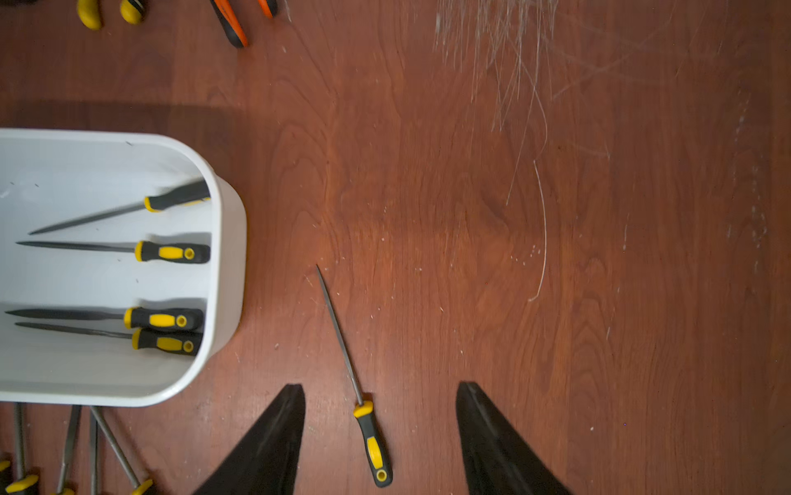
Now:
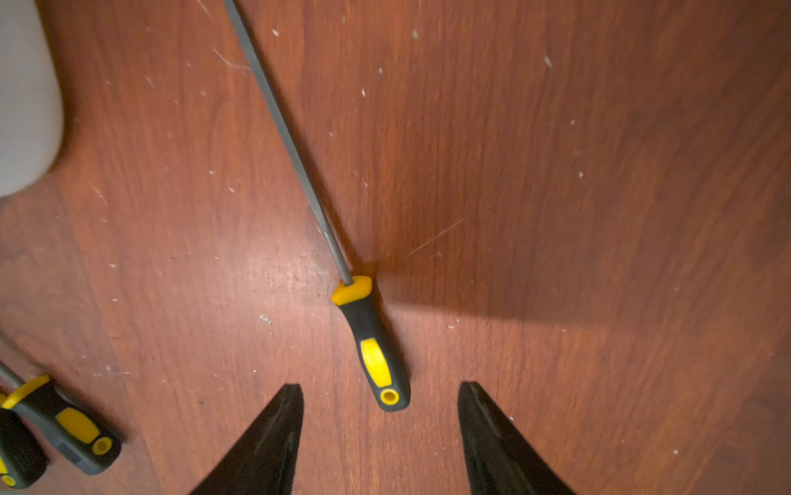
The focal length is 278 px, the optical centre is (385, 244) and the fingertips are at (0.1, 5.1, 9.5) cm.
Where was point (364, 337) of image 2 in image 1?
[369, 436]
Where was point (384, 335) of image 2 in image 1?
[379, 436]
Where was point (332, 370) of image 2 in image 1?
[347, 464]
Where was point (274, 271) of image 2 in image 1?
[322, 399]
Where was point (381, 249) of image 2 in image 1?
[377, 386]
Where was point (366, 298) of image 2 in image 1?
[369, 413]
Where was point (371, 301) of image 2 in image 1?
[372, 415]
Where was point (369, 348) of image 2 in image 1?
[371, 443]
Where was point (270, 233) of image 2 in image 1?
[323, 378]
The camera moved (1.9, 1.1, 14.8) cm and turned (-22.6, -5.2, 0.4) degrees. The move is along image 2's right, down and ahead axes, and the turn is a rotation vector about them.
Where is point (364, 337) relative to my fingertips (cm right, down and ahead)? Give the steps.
Same point in image 1: (369, 436)
Lens distortion: small, but non-square pixels can throw off triangulation
Depth by eye: about 11.4 cm
Right of the camera: about -0.8 cm
Down from the camera: about 3.6 cm
From the fingertips = (right, down, depth) - fingertips = (-0.8, 3.6, 11.4) - (0.1, 5.1, 9.5) = (-0.9, -1.5, 1.9) cm
Between the fingers? no
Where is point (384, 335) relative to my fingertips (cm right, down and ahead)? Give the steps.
Same point in image 1: (379, 436)
Lens distortion: small, but non-square pixels can throw off triangulation
Depth by eye: about 12.0 cm
Right of the camera: about 0.0 cm
Down from the camera: about 3.6 cm
From the fingertips = (right, down, depth) - fingertips = (0.0, 3.6, 12.0) - (0.1, 5.1, 9.5) = (-0.1, -1.5, 2.5) cm
Between the fingers? no
